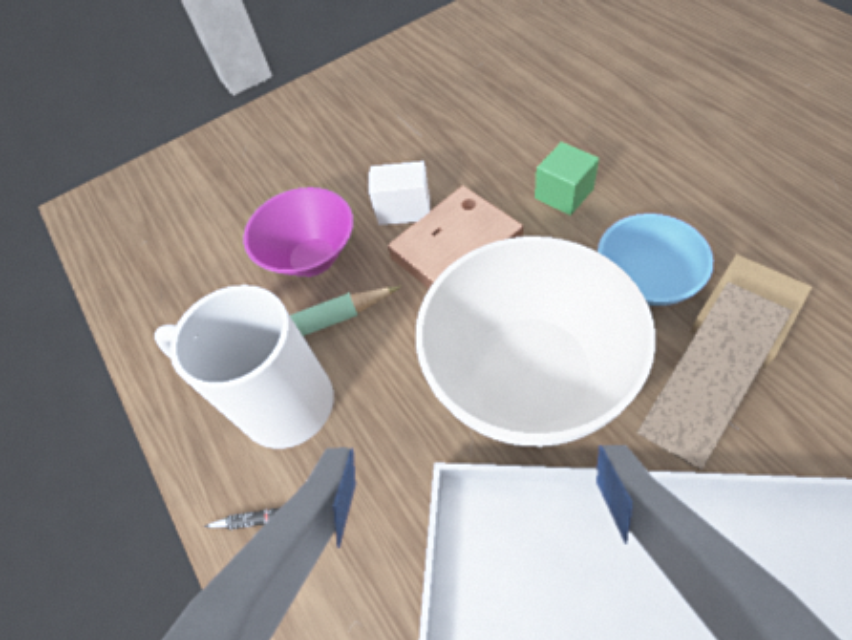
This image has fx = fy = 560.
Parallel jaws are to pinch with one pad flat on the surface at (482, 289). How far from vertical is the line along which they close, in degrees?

About 62 deg.

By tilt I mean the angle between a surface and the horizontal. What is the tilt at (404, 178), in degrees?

About 2 deg.

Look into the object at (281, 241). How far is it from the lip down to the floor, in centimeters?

About 4cm.

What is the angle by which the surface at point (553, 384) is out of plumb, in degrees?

About 90 deg.

